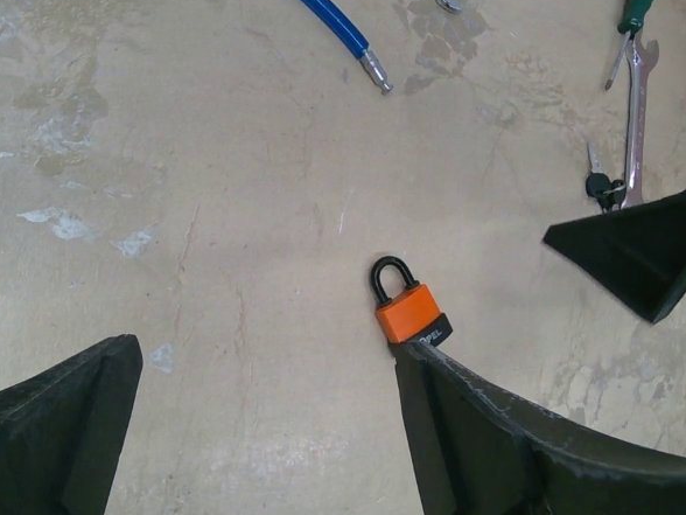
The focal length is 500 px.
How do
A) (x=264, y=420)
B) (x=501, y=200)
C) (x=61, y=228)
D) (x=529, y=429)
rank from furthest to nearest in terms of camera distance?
(x=501, y=200), (x=264, y=420), (x=61, y=228), (x=529, y=429)

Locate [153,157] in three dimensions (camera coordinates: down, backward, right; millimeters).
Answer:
(-61, -293, -115)

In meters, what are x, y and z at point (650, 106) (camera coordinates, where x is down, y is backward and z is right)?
(-0.158, -0.559, 0.320)

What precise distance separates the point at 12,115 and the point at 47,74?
0.101 feet

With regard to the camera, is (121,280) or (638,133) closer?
(121,280)

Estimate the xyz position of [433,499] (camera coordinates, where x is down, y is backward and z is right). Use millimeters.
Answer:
(55, -114, 20)

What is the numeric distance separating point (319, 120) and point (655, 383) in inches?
17.09

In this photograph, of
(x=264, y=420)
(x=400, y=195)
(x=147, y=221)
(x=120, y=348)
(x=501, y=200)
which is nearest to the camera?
(x=120, y=348)

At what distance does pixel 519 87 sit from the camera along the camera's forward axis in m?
0.460

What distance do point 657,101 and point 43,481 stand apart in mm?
650

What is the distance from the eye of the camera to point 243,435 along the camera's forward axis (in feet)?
1.016

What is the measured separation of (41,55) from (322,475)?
1.021ft

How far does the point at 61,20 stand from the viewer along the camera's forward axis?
272mm

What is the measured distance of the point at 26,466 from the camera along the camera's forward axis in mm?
79

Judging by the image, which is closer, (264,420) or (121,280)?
(121,280)

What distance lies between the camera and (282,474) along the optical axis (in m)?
0.322

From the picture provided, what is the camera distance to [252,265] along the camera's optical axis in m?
0.321

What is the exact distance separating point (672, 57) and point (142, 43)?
22.27 inches

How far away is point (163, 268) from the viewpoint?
29.2 centimetres

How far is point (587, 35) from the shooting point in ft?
1.684

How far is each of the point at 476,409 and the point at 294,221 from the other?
0.258m

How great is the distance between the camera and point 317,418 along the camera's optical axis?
0.337 meters
